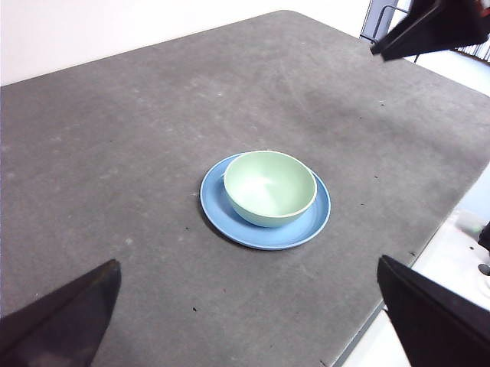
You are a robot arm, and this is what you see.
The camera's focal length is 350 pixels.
1. What advance is still needed to bring the fingertips level with the bowl at (x=269, y=187) in m? Return JSON.
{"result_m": 0.421}
2. What's the straight-line gap from fingertip to the plate at (x=230, y=225) in m? Return JSON.
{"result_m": 0.386}
3. Checking alignment with the bowl at (x=269, y=187): does the arm go left or right? Return JSON.
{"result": "right"}
